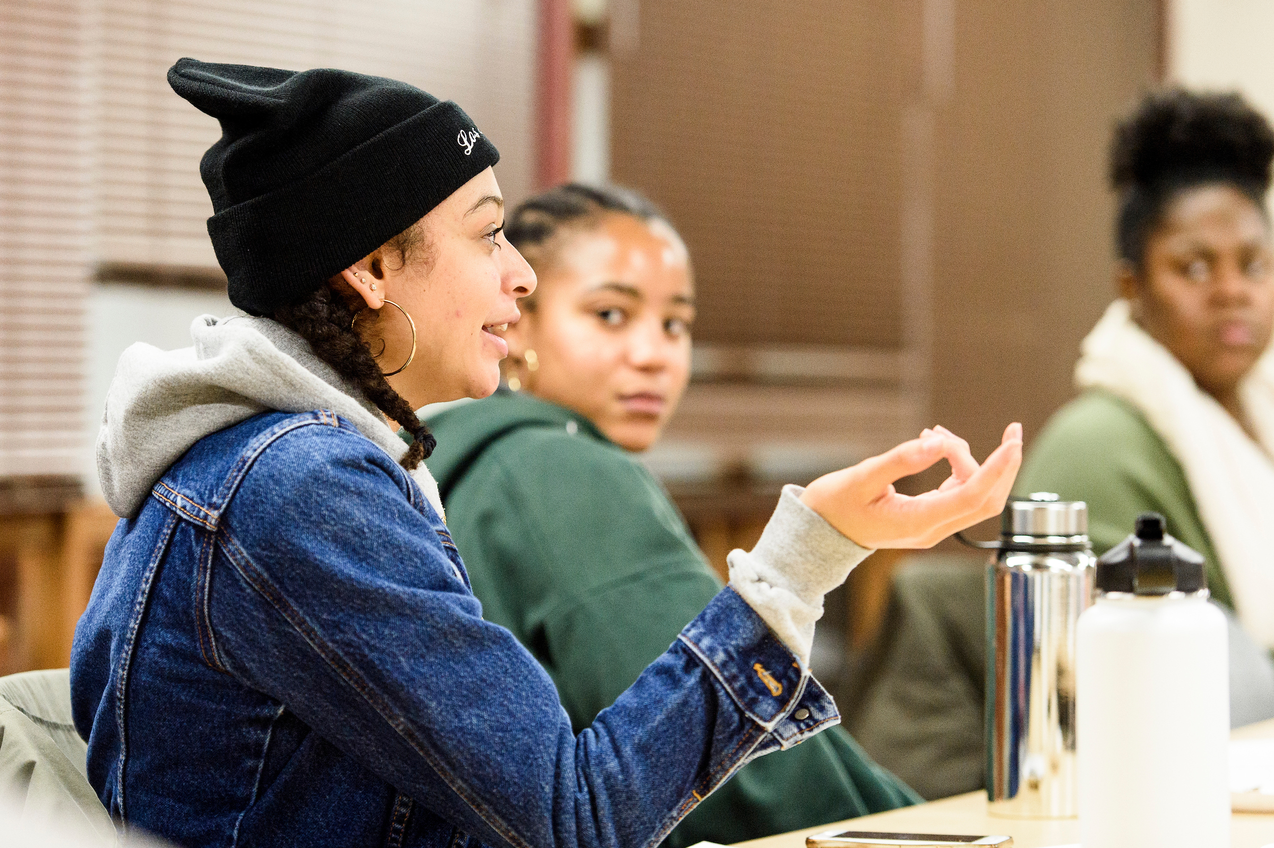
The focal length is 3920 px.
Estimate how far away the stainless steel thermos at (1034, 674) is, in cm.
280.1
